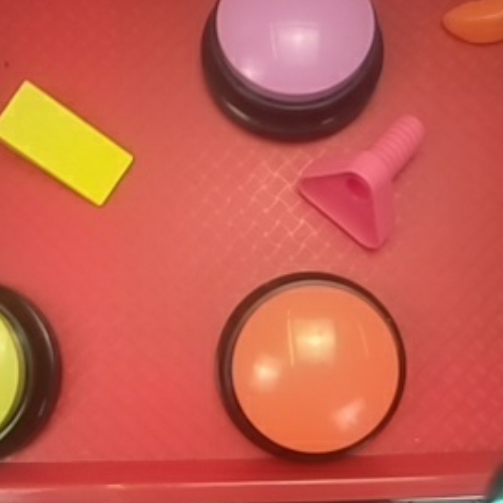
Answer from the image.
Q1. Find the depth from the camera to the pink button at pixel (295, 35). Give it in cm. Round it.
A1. 26

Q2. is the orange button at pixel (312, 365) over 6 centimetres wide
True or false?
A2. true

